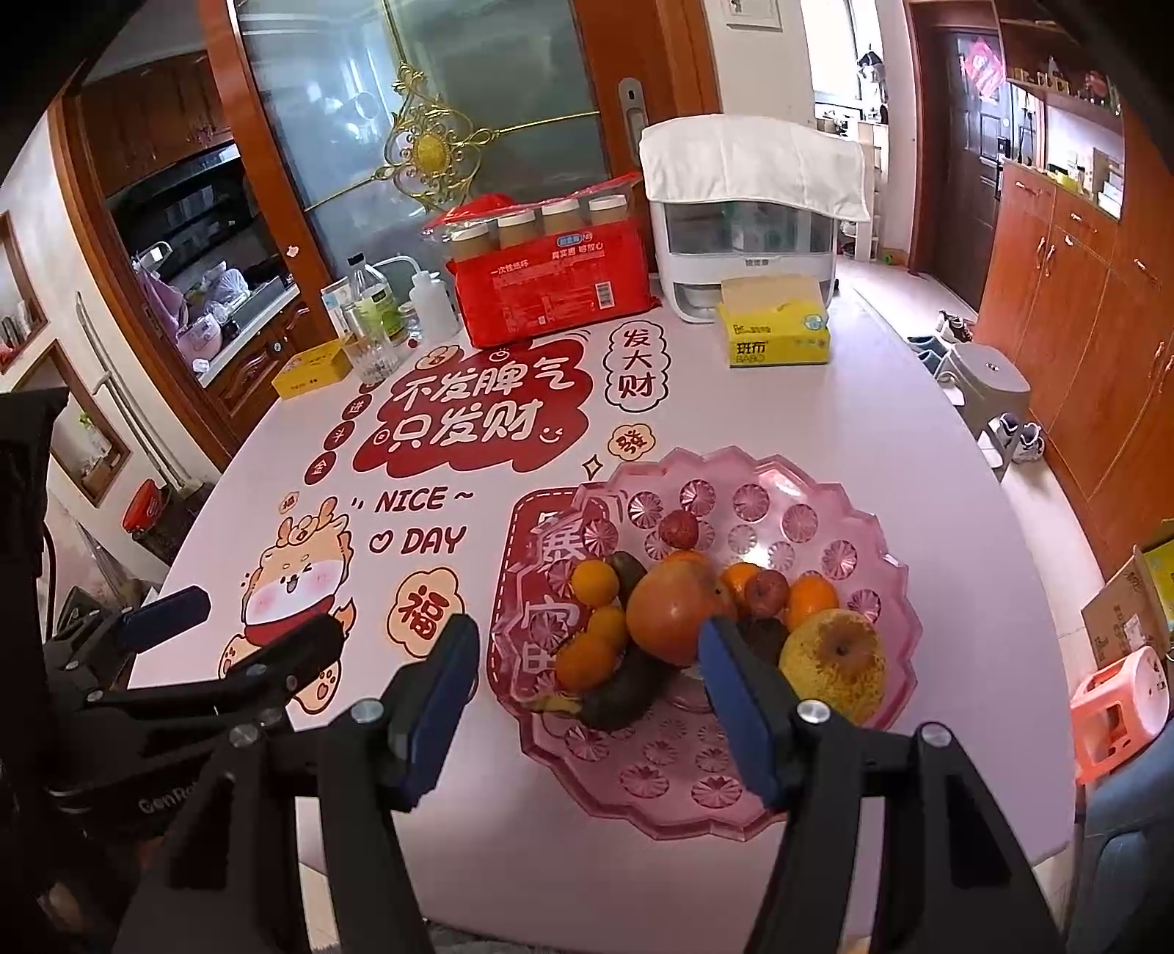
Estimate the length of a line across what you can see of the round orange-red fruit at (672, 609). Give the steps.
Actual size ≈ 6.9 cm
Opposite edges: (648, 652), (704, 555)
Size in the image = √((704 − 648)² + (652 − 555)²) = 112 px
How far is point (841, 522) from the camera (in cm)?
28.7
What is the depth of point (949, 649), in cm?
25.5
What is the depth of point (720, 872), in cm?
20.5
